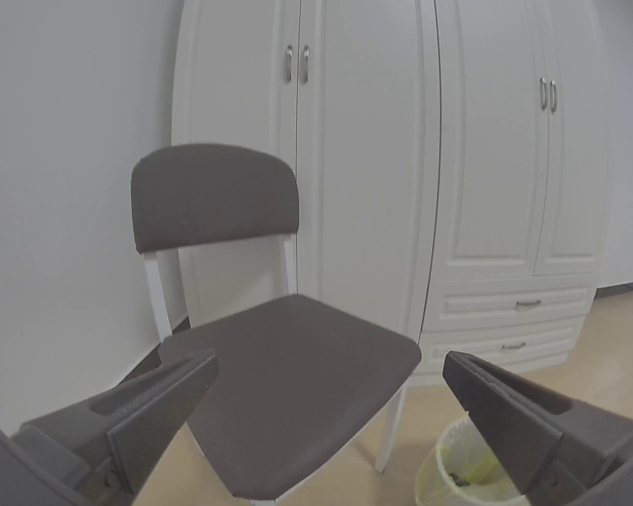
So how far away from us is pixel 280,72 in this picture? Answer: Measured from the camera, pixel 280,72 is 581 millimeters away.
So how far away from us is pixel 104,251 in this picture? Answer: Measured from the camera, pixel 104,251 is 663 millimeters away.
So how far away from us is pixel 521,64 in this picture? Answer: Measured from the camera, pixel 521,64 is 493 millimeters away.
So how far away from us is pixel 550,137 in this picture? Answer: Measured from the camera, pixel 550,137 is 548 millimeters away.
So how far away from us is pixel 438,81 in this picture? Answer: Measured from the camera, pixel 438,81 is 550 millimeters away.
